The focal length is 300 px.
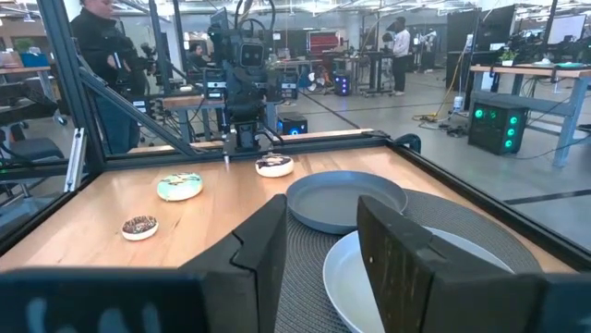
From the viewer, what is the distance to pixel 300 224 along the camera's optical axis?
0.45m

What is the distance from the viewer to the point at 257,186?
0.59 metres

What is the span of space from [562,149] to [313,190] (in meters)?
2.80

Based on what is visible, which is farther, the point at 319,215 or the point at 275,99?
the point at 275,99

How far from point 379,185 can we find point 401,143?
240 mm

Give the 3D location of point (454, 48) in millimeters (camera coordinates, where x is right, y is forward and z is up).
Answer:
(1775, 3286, 1304)

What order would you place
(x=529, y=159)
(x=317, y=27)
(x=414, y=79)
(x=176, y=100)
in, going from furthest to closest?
(x=414, y=79), (x=317, y=27), (x=529, y=159), (x=176, y=100)

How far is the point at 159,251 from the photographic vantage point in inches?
16.03

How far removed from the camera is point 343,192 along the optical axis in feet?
1.73

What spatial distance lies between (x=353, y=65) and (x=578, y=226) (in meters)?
3.24

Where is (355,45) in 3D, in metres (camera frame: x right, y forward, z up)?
(0.869, 4.207, 1.701)

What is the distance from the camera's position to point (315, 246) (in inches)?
15.74

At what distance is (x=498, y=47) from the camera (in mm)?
2719

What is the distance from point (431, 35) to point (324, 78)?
1.61m

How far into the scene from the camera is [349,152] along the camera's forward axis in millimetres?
747

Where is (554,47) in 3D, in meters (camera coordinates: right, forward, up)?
(1.945, 2.219, 0.888)

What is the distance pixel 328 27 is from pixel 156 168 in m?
3.98

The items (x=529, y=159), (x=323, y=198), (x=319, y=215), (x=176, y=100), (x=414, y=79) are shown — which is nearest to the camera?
(x=319, y=215)

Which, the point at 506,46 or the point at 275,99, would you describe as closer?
the point at 275,99

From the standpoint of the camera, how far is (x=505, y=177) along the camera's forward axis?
7.177 feet

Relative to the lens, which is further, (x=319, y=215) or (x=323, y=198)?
(x=323, y=198)

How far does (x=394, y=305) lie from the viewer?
3.04 inches

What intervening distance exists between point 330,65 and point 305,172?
390.1 cm
